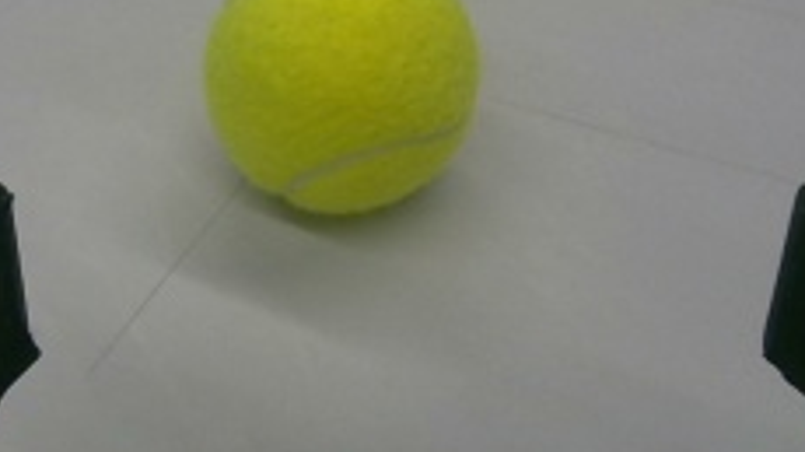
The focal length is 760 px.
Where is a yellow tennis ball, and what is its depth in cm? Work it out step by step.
Position in the image: (341, 57)
Opposite edges: (208, 73), (477, 73)
Span in the image = 477 - 208 = 269 px
Physical span ~ 6.1 cm
Distance from the camera = focal length * physical span / span in the image = 760 * 6.1 / 269 = 17.2 cm
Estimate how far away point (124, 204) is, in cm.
20.1
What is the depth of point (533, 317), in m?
0.18
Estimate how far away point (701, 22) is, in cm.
28.1
